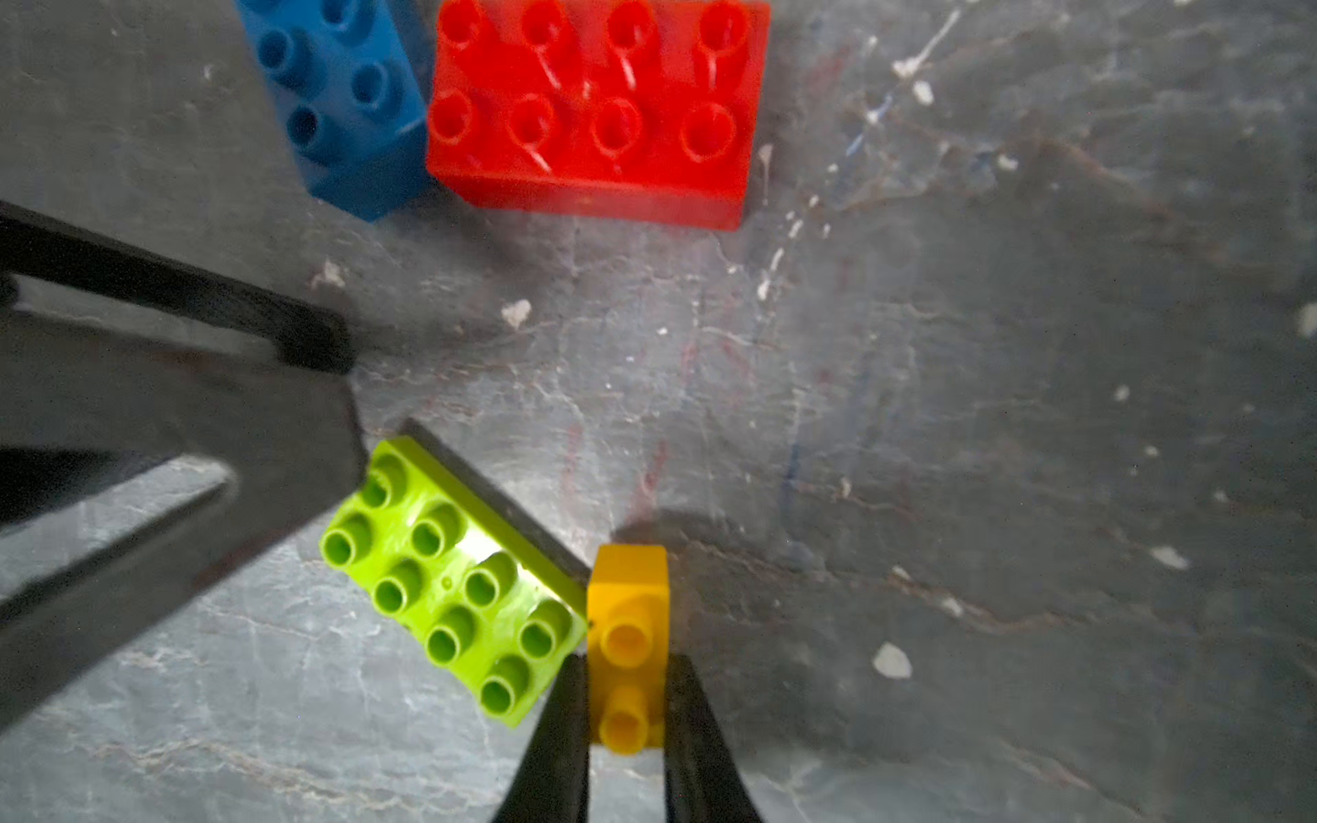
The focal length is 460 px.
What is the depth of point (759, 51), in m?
0.08
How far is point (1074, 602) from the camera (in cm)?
9.0
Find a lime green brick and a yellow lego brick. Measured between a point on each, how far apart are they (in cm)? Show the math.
Lime green brick: at (450, 573), depth ≈ 10.5 cm
Yellow lego brick: at (628, 598), depth ≈ 8.5 cm
Gap across the image ≈ 4.1 cm
Depth gap = 10.5 - 8.5 = 2.0 cm
Distance = sqrt(gap across the image^2 + depth gap^2) = sqrt(4.1^2 + 2.0^2) = 4.6 cm
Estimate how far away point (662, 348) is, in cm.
10.2
